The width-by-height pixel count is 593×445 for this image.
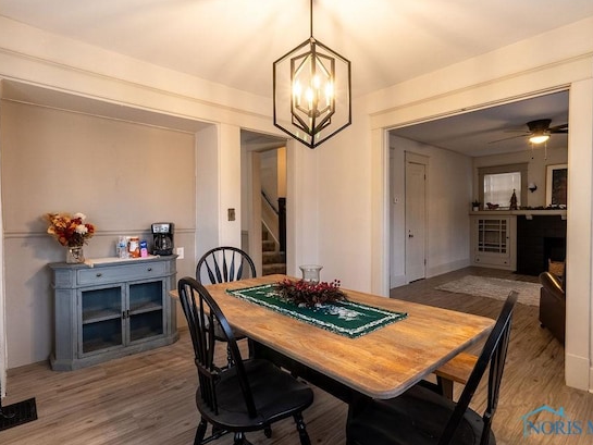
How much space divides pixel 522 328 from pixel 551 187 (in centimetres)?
449

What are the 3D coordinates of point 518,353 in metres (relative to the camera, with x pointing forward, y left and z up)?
(2.97, -1.98, -1.16)

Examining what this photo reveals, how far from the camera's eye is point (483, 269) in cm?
720

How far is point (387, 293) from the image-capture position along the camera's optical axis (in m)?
3.69

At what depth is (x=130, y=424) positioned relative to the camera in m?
1.96

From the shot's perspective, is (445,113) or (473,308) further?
(473,308)

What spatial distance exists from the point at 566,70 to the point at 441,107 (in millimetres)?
903

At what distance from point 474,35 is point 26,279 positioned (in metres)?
4.01

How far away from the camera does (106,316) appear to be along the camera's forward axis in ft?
9.16

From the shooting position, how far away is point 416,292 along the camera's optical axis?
17.0 feet

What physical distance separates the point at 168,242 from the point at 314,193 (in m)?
1.86

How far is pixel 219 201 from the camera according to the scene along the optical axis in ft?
11.2

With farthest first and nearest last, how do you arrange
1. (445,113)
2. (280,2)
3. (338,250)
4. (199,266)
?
(338,250)
(445,113)
(199,266)
(280,2)

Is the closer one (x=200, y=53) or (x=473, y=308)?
(x=200, y=53)

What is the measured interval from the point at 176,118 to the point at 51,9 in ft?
3.85

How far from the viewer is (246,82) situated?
331 cm

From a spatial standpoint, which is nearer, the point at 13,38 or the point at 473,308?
the point at 13,38

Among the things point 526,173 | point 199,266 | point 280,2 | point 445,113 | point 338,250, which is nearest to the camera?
point 280,2

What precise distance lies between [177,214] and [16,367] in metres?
1.85

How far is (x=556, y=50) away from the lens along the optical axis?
95.4 inches

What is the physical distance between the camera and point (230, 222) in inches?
137

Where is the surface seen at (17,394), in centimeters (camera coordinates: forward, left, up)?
(225, 194, -120)

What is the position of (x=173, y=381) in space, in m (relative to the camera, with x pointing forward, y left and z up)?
(2.48, 0.93, -1.21)
